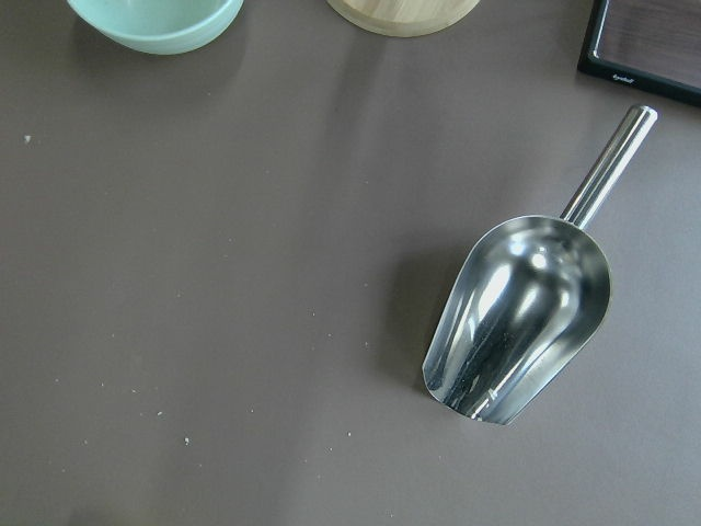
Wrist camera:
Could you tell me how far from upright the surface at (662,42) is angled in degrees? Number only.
90

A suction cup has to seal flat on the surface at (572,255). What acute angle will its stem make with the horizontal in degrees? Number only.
36

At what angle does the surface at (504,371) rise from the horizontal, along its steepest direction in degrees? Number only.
13

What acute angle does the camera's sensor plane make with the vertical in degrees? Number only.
82

